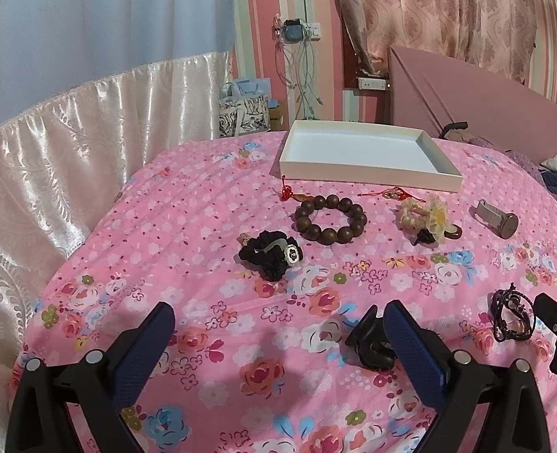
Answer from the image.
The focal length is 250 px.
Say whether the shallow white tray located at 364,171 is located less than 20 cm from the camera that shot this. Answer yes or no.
no

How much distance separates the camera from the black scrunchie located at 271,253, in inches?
around 10.2 in

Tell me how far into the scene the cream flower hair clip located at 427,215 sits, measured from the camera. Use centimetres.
around 28.1 cm

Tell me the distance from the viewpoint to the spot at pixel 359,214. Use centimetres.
around 31.7 cm

